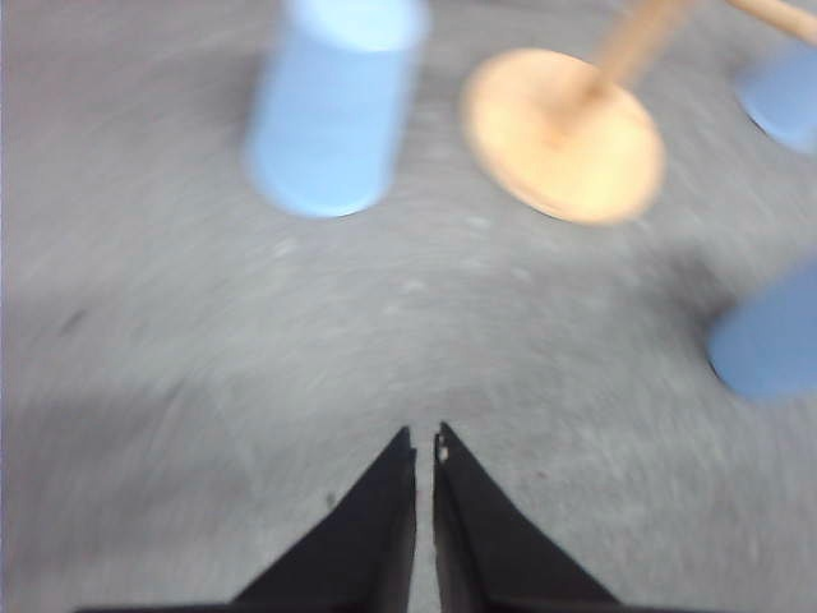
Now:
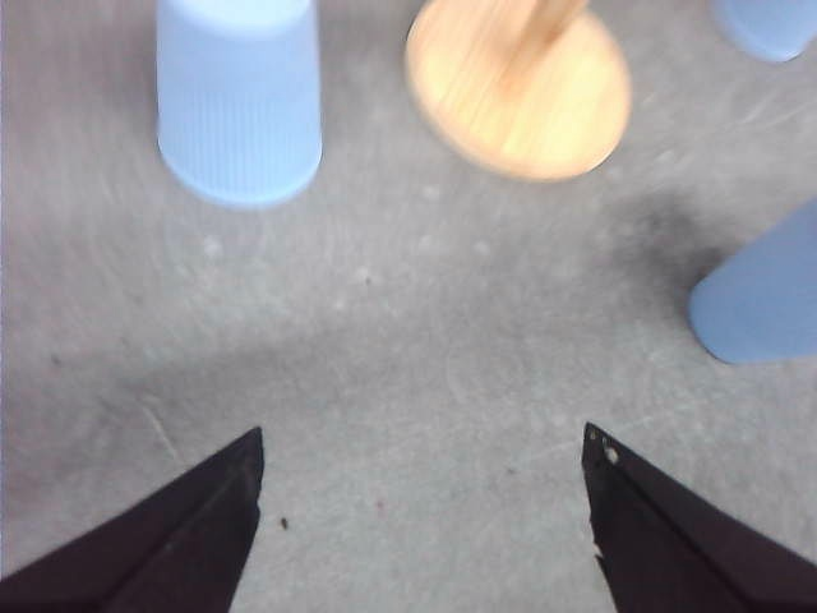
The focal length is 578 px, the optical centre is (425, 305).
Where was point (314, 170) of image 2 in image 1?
[376, 193]
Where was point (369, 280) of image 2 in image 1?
[419, 291]
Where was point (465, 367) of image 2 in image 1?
[501, 377]
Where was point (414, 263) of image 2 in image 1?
[459, 281]
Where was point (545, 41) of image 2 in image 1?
[587, 107]
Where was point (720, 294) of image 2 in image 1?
[739, 331]
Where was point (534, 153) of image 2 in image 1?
[570, 197]
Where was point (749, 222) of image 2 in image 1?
[764, 277]
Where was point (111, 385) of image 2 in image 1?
[187, 356]
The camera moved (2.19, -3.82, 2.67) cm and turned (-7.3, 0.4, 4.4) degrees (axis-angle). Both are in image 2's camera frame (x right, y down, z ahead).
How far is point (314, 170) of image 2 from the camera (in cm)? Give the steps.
Match in image 1: (376, 193)
Lens distortion: small
Corrected for the turn = (376, 193) rotated by (7.3, -0.4, -4.4) degrees = (359, 119)
Shift in y = 119 - 170 = -51 px
Pixels from centre = 119 - 305 = -186 px
Depth = (focal length · move down - pixels from centre · move ahead) / shift = (578 · (-3.82) - (-186) · 2.67) / (-51) = (-2207.96 - (-496.62)) / (-51) = -1711.34 / (-51) = 33.6 cm
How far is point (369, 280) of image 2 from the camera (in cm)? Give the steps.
Match in image 1: (419, 291)
Lens distortion: small
Corrected for the turn = (419, 291) rotated by (7.3, -0.4, -4.4) degrees = (411, 217)
Shift in y = 217 - 280 = -63 px
Pixels from centre = 217 - 305 = -88 px
Depth = (focal length · move down - pixels from centre · move ahead) / shift = (578 · (-3.82) - (-88) · 2.67) / (-63) = (-2207.96 - (-234.96)) / (-63) = -1973 / (-63) = 31.3 cm
